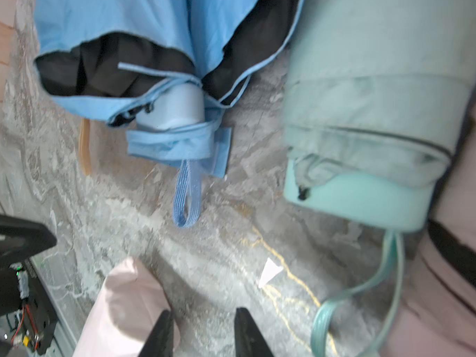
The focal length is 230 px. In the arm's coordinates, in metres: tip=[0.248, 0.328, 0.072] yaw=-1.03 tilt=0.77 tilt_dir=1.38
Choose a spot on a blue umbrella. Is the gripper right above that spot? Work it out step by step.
Blue umbrella: at (132, 41)
Where the gripper would land: (265, 281)
Gap right in the image: about -0.045 m
Gap up in the image: about 0.121 m
Image right, in the arm's axes = (cos(yaw), sin(yaw)) = (cos(-1.03), sin(-1.03)) = (0.515, -0.857)
Image up, in the arm's axes = (-sin(yaw), cos(yaw)) = (0.857, 0.515)
Move = gap right * image right + gap up * image up = -0.045 * (0.515, -0.857) + 0.121 * (0.857, 0.515) = (0.081, 0.101) m
New position = tip + move = (0.248, 0.328) + (0.081, 0.101) = (0.329, 0.429) m
Length of the move = sqrt(0.081^2 + 0.101^2) = 0.129 m
Lined up (within 0.02 m)? 0.129 >= 0.02, so no
